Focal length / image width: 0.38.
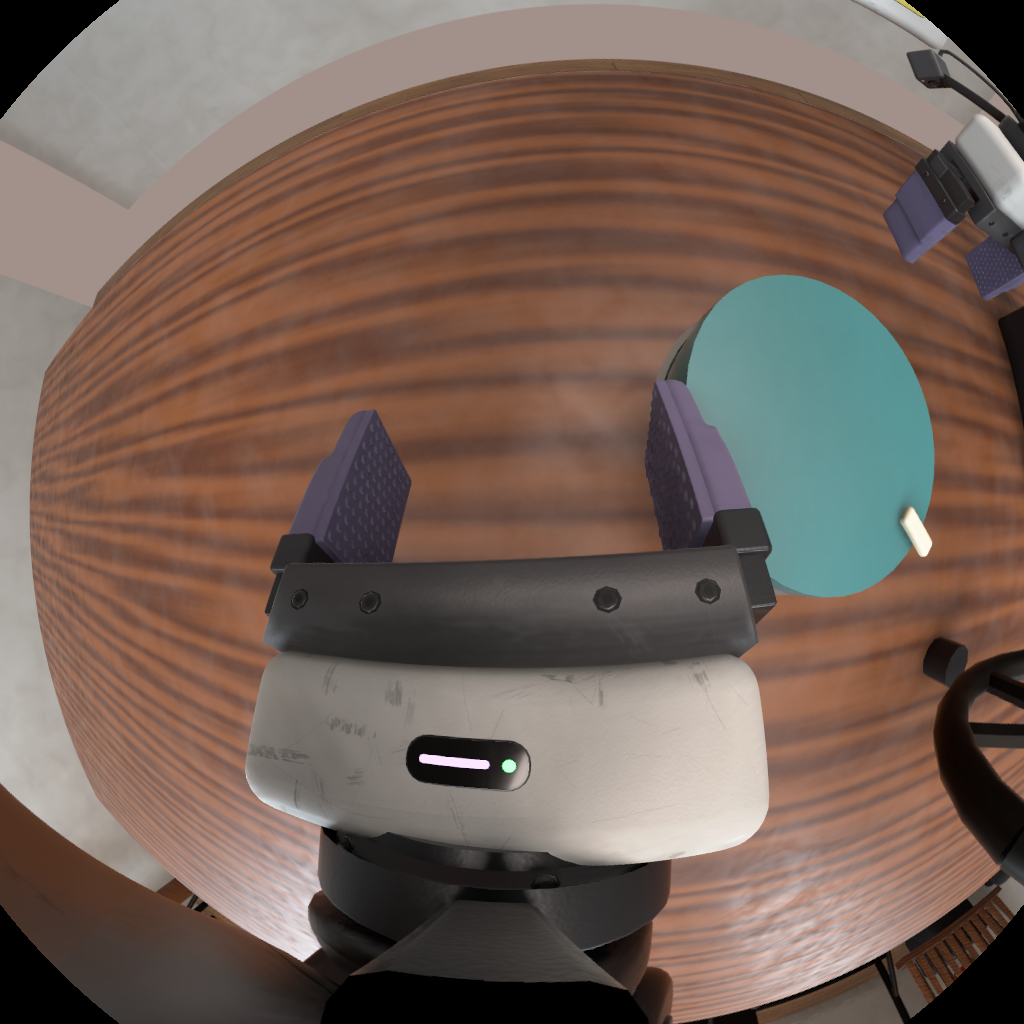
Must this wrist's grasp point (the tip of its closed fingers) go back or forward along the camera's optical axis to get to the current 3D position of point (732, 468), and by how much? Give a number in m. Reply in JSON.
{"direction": "back", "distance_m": 0.047}

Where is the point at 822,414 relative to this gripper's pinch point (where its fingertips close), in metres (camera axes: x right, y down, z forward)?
(0.105, -0.007, -0.028)

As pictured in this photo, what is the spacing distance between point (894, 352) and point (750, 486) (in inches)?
3.88

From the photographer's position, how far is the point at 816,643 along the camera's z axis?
195 millimetres

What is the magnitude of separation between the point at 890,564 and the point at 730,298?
11.4 centimetres

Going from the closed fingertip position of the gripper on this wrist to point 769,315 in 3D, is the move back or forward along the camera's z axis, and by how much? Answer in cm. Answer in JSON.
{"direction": "back", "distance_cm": 2.5}

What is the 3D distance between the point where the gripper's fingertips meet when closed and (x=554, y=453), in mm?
102

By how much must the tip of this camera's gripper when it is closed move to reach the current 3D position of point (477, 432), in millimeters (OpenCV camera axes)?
(-23, -23, 108)

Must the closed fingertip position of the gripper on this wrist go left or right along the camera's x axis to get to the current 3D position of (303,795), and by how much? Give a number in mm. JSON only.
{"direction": "left", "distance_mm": 37}

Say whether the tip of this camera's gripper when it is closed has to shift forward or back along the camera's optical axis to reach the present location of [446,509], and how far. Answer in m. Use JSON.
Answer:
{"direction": "forward", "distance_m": 0.111}

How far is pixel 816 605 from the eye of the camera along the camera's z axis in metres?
0.196

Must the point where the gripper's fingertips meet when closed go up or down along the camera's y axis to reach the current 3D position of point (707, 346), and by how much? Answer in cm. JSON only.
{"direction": "up", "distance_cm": 2.8}

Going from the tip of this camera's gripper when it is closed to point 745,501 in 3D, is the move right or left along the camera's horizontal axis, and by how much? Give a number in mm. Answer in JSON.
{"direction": "right", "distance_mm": 51}

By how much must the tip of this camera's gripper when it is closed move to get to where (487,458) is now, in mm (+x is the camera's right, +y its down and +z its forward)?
(-17, -7, 106)

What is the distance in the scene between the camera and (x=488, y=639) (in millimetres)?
61

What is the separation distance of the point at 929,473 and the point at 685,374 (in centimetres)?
11.7

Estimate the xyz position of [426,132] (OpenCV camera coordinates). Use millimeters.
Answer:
(-86, -380, 250)

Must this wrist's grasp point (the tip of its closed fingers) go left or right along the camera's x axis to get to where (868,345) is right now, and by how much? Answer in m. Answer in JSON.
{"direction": "right", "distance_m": 0.137}

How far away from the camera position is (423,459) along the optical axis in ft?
0.796

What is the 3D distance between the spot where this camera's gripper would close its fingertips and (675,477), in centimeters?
5.6
